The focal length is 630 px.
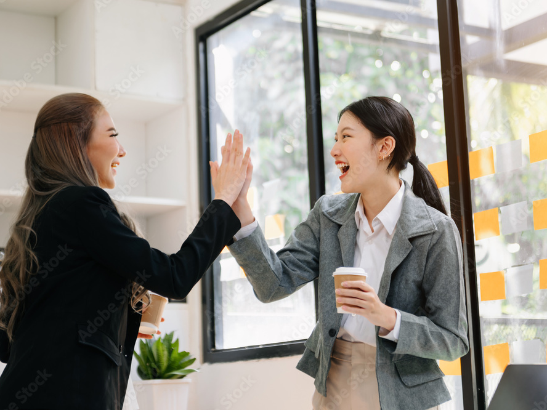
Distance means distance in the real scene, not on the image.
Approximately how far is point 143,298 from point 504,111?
1.48 meters

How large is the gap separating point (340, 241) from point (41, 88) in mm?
2342

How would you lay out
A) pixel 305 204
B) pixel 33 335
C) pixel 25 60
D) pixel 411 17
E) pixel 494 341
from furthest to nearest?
1. pixel 25 60
2. pixel 305 204
3. pixel 411 17
4. pixel 494 341
5. pixel 33 335

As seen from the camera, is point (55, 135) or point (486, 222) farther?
point (486, 222)

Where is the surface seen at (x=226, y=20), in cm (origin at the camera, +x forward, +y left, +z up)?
(381, 28, 112)

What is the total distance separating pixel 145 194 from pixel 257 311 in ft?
4.18

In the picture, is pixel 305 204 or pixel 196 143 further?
pixel 196 143

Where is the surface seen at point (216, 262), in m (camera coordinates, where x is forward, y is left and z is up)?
(3.75, 0.34, -0.34)

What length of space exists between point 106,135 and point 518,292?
58.4 inches

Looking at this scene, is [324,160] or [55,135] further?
[324,160]

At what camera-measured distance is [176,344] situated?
3.46 metres

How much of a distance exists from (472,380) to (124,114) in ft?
8.98

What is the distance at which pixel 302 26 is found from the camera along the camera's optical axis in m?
3.22

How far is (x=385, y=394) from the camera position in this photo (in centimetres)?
158

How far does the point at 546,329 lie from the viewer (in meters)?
2.09

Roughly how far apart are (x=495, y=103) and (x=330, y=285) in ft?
3.43

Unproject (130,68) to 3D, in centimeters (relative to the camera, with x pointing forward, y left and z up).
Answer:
(386, 88, 84)

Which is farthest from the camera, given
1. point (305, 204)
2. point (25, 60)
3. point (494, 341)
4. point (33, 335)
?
point (25, 60)

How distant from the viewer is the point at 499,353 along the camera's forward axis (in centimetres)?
223

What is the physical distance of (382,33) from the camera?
2.79 m

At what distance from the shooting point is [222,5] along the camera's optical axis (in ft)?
12.5

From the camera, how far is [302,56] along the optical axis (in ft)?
10.7

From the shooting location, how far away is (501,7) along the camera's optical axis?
2.32 meters
